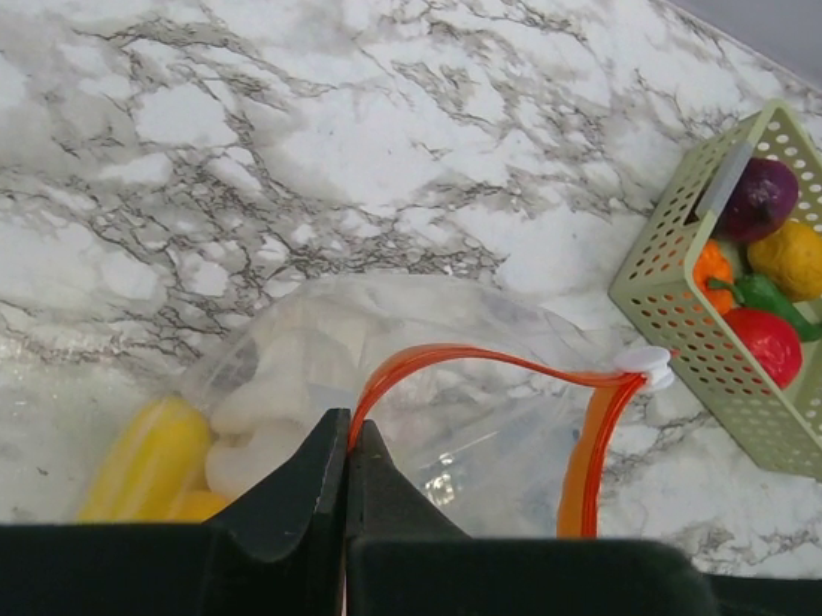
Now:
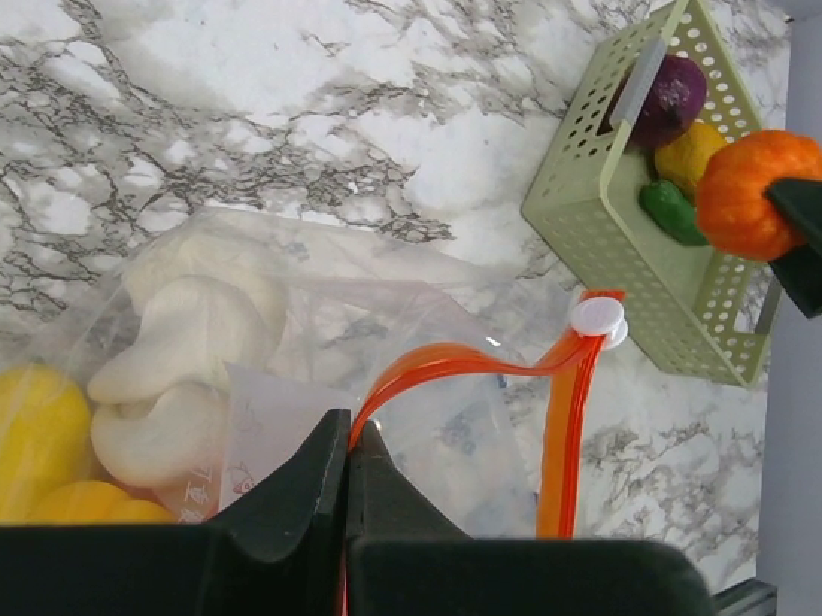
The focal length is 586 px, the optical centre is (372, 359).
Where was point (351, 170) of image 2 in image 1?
[447, 255]
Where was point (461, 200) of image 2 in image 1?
[549, 287]
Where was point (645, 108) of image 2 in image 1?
[732, 202]
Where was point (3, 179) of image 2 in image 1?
[166, 249]
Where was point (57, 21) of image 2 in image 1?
[221, 132]
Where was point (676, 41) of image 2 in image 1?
[765, 146]
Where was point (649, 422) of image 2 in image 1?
[747, 522]
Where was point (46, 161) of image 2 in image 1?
[200, 237]
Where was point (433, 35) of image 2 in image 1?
[526, 143]
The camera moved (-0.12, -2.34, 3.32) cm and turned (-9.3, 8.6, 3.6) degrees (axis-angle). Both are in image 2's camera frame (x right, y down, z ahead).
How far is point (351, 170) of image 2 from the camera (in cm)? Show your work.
In image 1: (447, 255)
Lens distortion: small
With the camera's turn undone = (447, 255) rotated by (9.3, -8.6, -3.6) degrees = (350, 152)
Disparity in y = 152 − 170 = -18 px
Pixels from centre = 152 − 359 = -207 px
Depth = (focal length × move down − pixels from centre × move ahead) ÷ disparity = (586 × (-2.34) − (-207) × 3.32) ÷ (-18) = (-1371.24 − (-687.24)) ÷ (-18) = -684 ÷ (-18) = 38.0 cm
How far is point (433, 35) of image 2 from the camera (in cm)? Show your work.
In image 1: (526, 143)
Lens distortion: small
With the camera's turn undone = (526, 143) rotated by (9.3, -8.6, -3.6) degrees = (426, 27)
Disparity in y = 27 − 35 = -8 px, too small to triangulate
Depth by eye ≈ 41.1 cm
